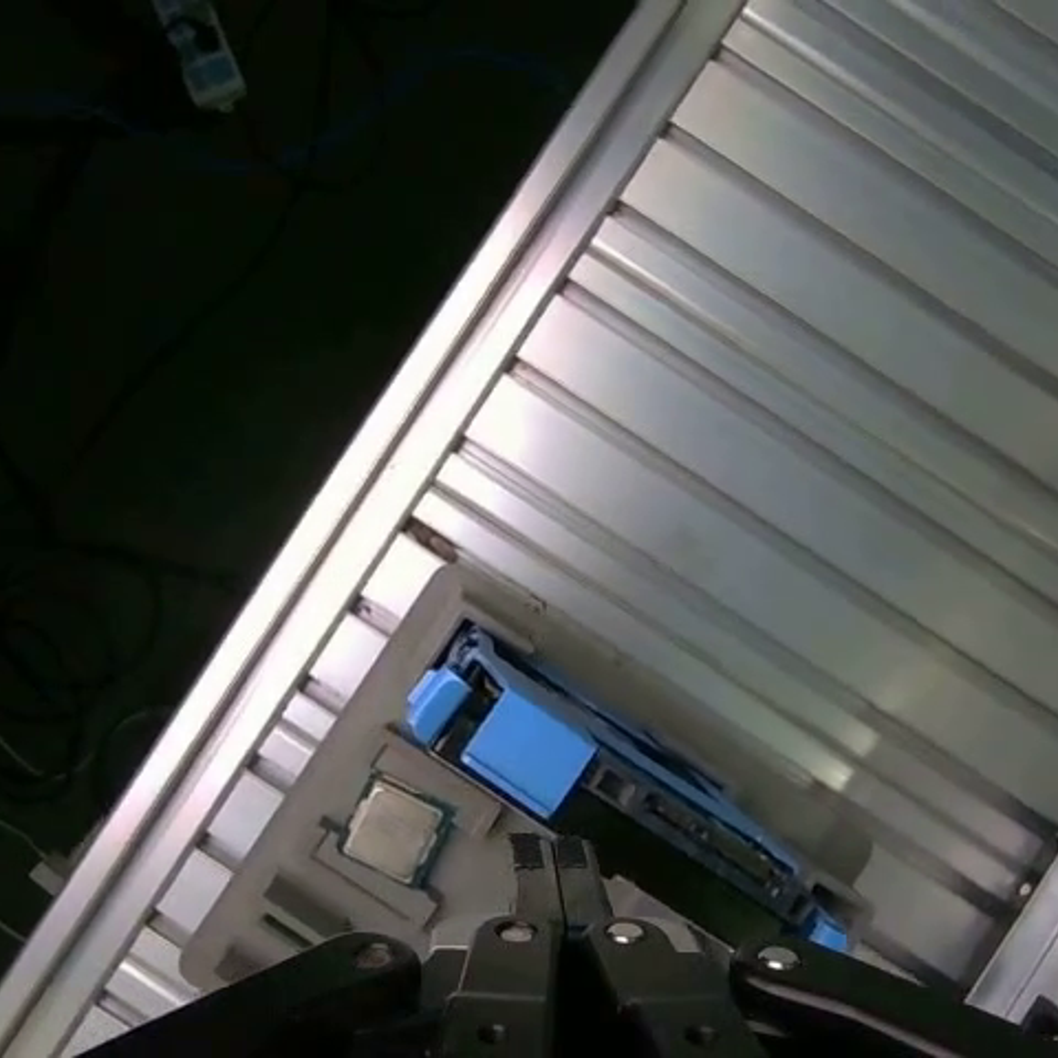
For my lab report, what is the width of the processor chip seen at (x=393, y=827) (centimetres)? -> 3.6 centimetres
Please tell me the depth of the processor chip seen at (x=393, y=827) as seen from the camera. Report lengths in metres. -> 0.347 metres
